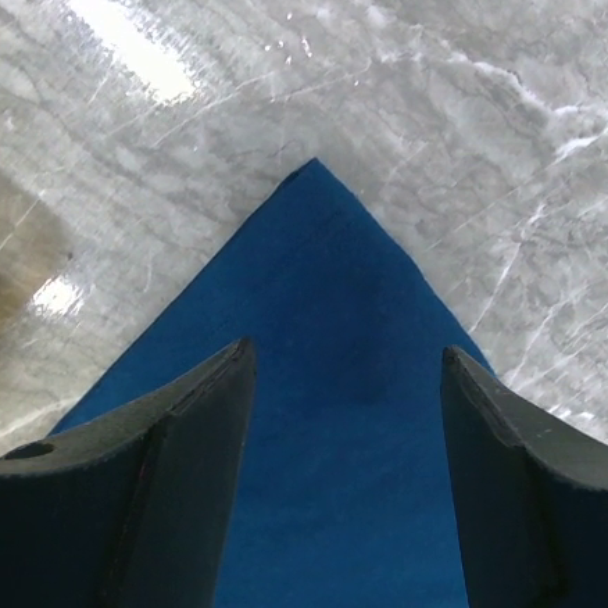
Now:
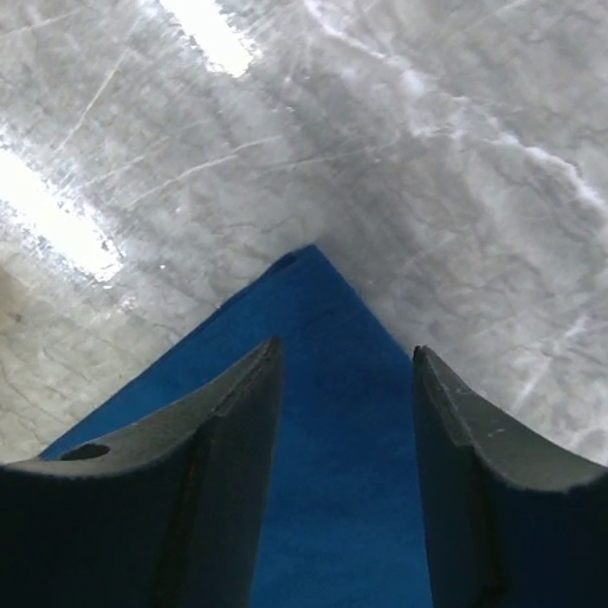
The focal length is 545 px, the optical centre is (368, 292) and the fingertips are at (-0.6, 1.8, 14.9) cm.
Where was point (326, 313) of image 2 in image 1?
[334, 215]
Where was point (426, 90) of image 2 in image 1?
[388, 22]
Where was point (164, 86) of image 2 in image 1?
[173, 39]
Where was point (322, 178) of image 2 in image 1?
[313, 105]
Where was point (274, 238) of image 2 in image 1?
[279, 160]
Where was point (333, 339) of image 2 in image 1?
[340, 242]
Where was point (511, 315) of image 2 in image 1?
[482, 209]
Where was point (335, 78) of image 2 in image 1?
[313, 18]
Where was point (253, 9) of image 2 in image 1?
out of view
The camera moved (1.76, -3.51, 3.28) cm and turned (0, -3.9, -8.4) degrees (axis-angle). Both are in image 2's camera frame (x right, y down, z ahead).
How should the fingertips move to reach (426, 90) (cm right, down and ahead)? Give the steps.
Match in image 1: (388, 22)
Lens distortion: small
Corrected for the turn = (388, 22) rotated by (0, 3.9, 8.4) degrees = (465, 29)
Disparity in y = 29 - 90 = -61 px
Pixels from centre = 29 - 292 = -263 px
Depth = (focal length * move down - pixels from centre * move ahead) / disparity = (545 * (-3.51) - (-263) * 3.28) / (-61) = (-1912.95 - (-862.64)) / (-61) = -1050.31 / (-61) = 17.2 cm
Right of the camera = (x - centre x) * depth / focal length = (426 - 368) * 17.2 / 545 = 1.8 cm
Down from the camera = (y - centre y) * depth / focal length = (90 - 292) * 17.2 / 545 = -6.4 cm
From the fingertips = (right, down, depth) - fingertips = (1.8, -6.4, 17.2) - (-0.6, 1.8, 14.9) = (2.4, -8.2, 2.3) cm
Is that point where the fingertips would close? no
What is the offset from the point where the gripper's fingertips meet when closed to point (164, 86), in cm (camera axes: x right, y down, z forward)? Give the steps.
Match in image 1: (173, 39)
Lens distortion: small
Corrected for the turn = (173, 39) rotated by (0, 3.9, 8.4) degrees = (252, 21)
Disparity in x = 252 - 164 = 88 px
Pixels from centre = 252 - 368 = -116 px
Depth = (focal length * move right - pixels from centre * move ahead) / disparity = (545 * 1.76 - (-116) * 3.28) / 88 = (959.2 - (-380.48)) / 88 = 1339.68 / 88 = 15.2 cm
Right of the camera = (x - centre x) * depth / focal length = (164 - 368) * 15.2 / 545 = -5.7 cm
Down from the camera = (y - centre y) * depth / focal length = (86 - 292) * 15.2 / 545 = -5.7 cm
From the fingertips = (right, down, depth) - fingertips = (-5.7, -5.7, 15.2) - (-0.6, 1.8, 14.9) = (-5.1, -7.5, 0.3) cm
Is that point where the fingertips would close? no
